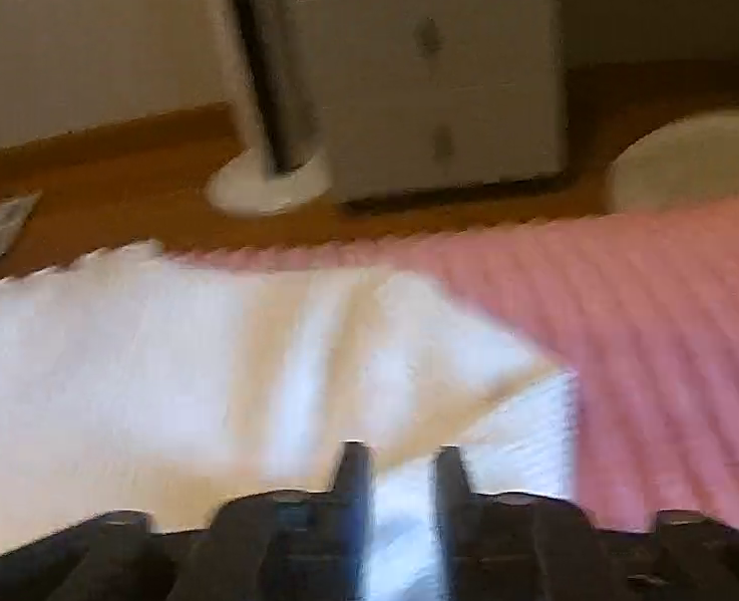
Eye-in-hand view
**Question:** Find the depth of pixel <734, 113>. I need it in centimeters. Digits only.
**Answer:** 137.1

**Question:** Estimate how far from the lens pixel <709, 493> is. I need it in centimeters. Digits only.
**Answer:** 19.3

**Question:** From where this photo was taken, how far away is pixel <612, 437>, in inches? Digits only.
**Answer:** 8.5

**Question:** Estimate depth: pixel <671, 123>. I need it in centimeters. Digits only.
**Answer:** 135.2

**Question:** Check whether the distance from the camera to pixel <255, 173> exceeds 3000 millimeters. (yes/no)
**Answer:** no

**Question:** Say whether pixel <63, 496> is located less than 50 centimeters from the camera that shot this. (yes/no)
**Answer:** yes

